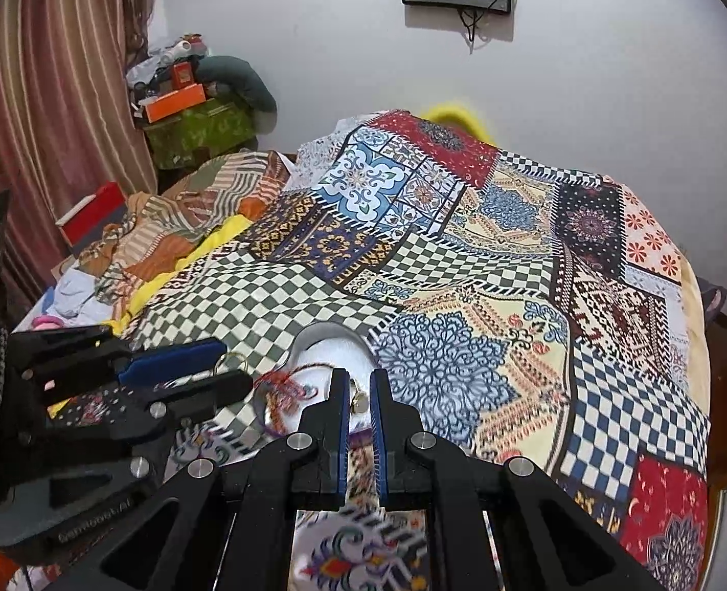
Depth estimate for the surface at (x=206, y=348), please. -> 5.7in.
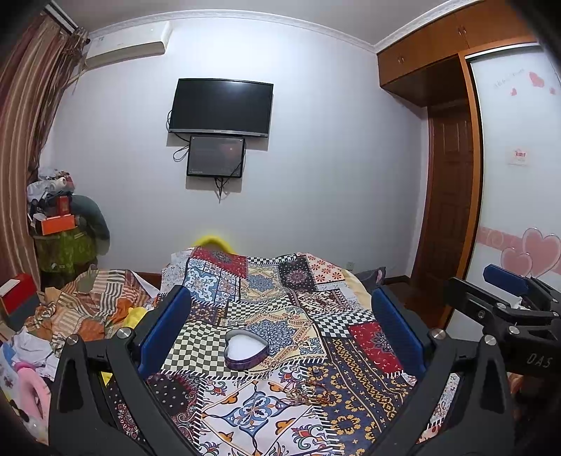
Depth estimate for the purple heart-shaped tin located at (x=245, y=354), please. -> 15.5in.
